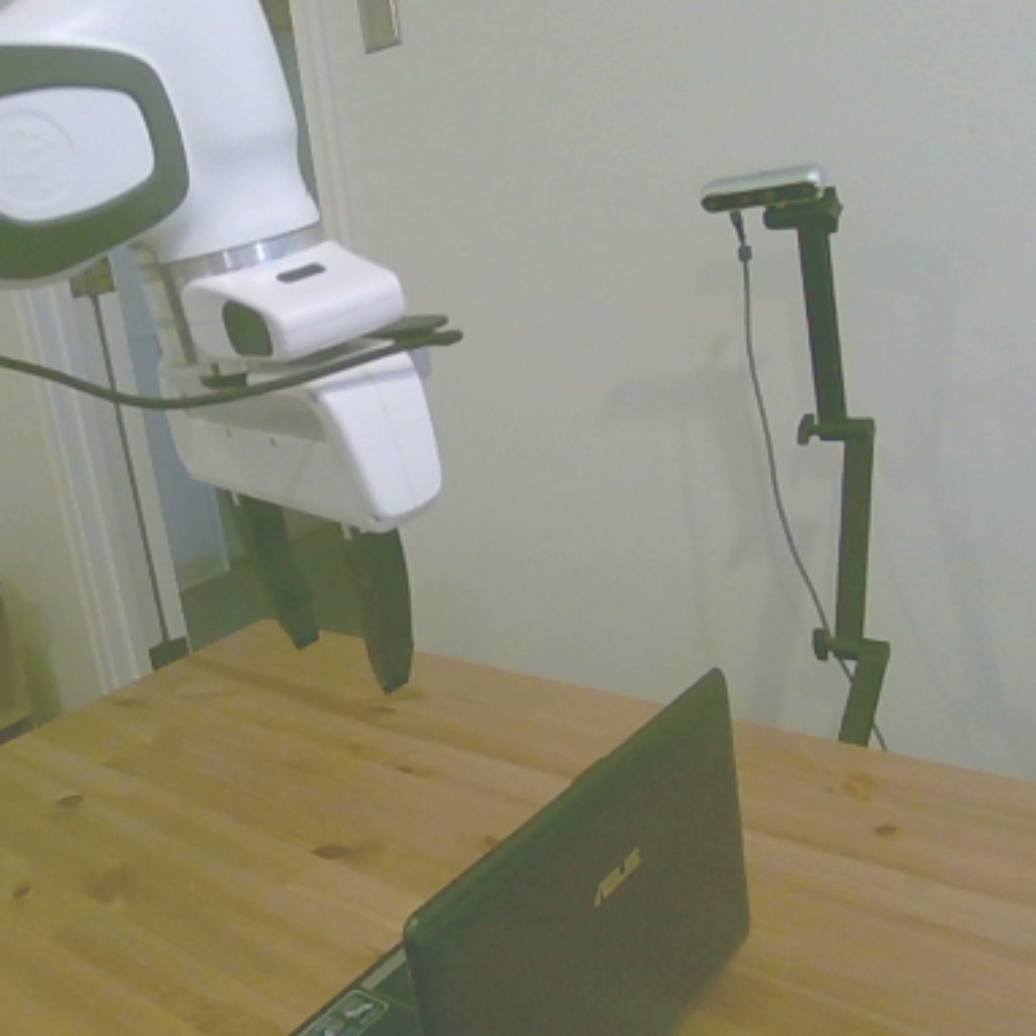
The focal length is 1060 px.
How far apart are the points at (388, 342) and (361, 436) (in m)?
0.04
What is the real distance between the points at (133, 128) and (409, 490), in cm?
17.8
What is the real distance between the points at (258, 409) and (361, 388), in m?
0.09
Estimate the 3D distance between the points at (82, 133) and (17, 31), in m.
0.05
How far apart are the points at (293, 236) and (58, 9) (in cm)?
12.4
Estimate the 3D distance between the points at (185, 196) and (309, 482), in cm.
13.4
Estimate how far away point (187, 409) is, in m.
0.56
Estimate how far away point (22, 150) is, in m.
0.39
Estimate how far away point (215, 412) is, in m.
0.54
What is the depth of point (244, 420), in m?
0.51
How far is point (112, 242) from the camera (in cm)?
41.9
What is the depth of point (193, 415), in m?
0.56
